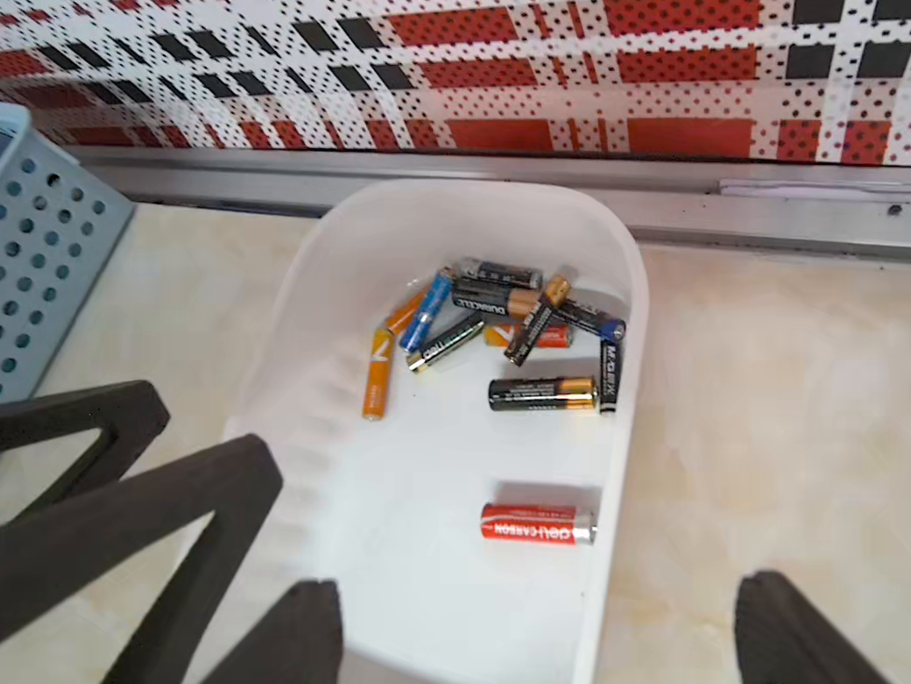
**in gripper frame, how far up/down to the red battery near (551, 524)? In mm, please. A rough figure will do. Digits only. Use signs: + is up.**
-105

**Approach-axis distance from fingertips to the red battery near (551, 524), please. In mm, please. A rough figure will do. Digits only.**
118

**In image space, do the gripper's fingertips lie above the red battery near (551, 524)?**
no

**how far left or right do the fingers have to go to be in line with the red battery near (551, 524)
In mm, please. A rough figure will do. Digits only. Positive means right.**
7

